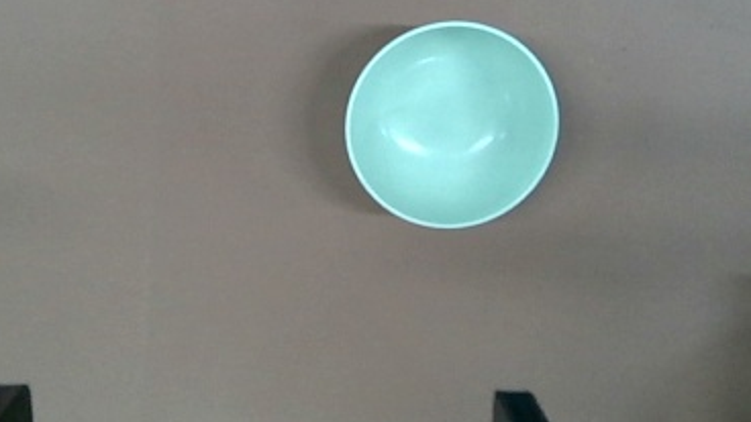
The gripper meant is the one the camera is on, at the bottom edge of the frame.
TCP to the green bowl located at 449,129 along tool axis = 387 millimetres
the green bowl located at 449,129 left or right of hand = right
